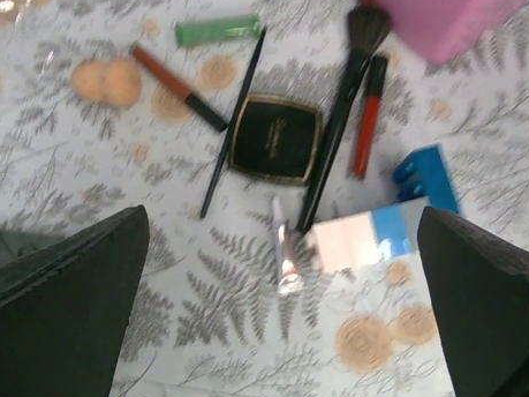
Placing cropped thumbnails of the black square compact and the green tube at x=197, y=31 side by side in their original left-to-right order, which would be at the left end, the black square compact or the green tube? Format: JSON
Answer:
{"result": "the green tube"}
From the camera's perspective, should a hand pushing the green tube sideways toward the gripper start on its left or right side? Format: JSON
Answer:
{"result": "left"}
